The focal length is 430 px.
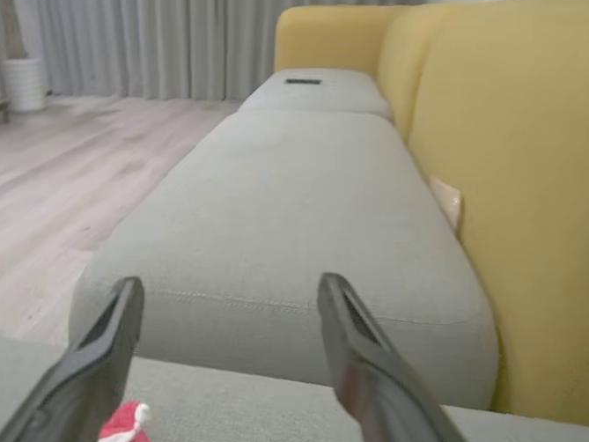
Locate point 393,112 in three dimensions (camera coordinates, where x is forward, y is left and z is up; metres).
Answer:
(1.679, -0.351, 0.391)

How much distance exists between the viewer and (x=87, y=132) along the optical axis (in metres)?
2.562

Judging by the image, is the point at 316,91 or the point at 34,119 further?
the point at 34,119

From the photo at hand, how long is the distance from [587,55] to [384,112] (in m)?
1.123

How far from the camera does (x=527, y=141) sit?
2.005 feet

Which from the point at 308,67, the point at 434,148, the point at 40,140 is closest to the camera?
the point at 434,148

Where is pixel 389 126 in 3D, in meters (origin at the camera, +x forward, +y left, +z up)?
(1.370, -0.275, 0.278)

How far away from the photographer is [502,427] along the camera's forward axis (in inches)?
13.88

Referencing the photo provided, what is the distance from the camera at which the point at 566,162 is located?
0.511 meters

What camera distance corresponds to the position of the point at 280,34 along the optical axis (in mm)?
2725

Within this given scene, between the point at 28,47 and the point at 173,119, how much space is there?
151.1cm

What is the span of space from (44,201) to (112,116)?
5.104ft

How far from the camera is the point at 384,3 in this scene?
335.3 cm

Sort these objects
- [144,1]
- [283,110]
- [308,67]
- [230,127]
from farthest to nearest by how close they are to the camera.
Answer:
[144,1]
[308,67]
[283,110]
[230,127]

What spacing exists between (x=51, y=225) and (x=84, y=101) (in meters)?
2.505

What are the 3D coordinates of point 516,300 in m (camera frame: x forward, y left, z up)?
(0.565, -0.266, -0.098)

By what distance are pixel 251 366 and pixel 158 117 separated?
2.792m

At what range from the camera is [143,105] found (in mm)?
3404

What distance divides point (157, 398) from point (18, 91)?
131.67 inches

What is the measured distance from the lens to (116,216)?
1.487 metres

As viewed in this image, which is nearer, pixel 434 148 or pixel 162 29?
pixel 434 148

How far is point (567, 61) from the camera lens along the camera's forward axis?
56.7 centimetres
